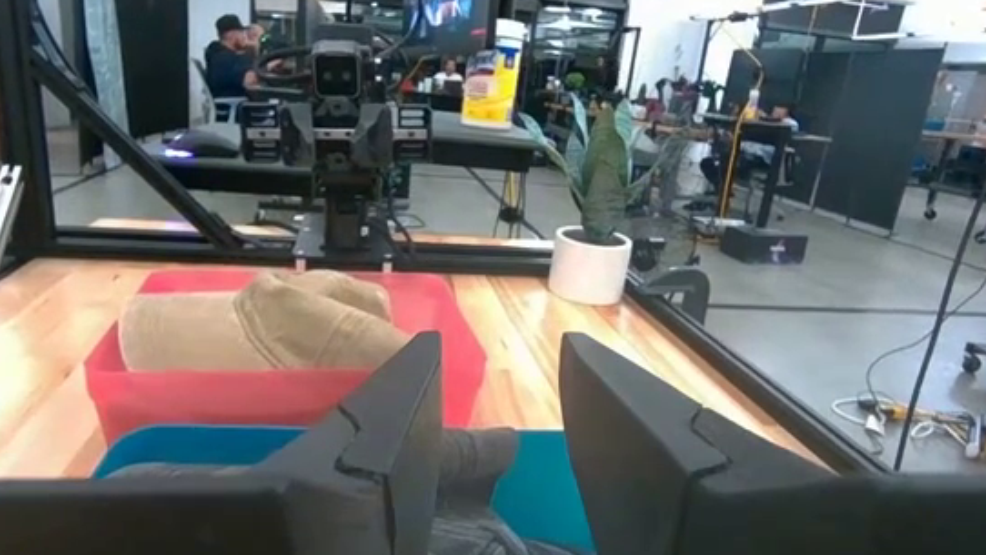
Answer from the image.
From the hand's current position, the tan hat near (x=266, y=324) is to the left.
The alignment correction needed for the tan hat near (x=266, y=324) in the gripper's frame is 0.13 metres left and 0.12 metres down.
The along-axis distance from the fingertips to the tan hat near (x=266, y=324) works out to 0.24 metres.
